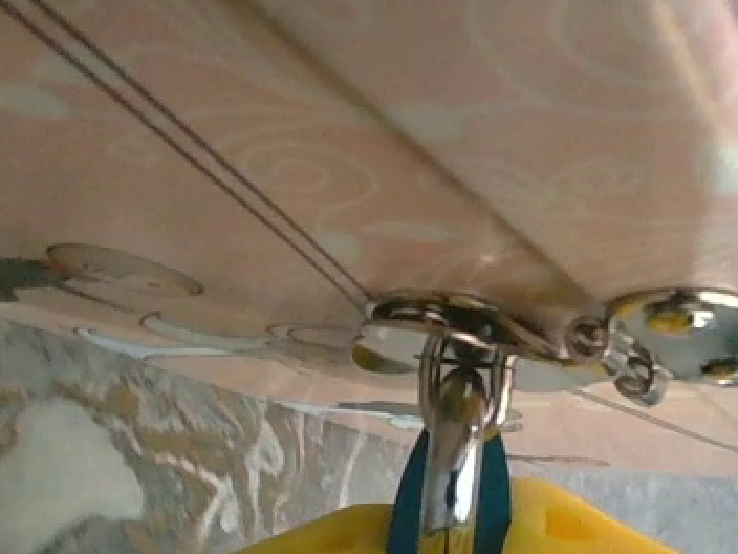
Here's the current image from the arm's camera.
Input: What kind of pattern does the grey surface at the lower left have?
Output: A swirling, marble-like pattern
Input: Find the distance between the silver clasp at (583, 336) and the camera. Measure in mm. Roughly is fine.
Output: 72 mm
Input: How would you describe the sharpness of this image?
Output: Somewhat soft and blurry
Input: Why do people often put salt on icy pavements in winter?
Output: Salt lowers the freezing point of water, which helps the ice to melt.
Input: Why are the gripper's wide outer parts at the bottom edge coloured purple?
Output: They are yellow, not purple.
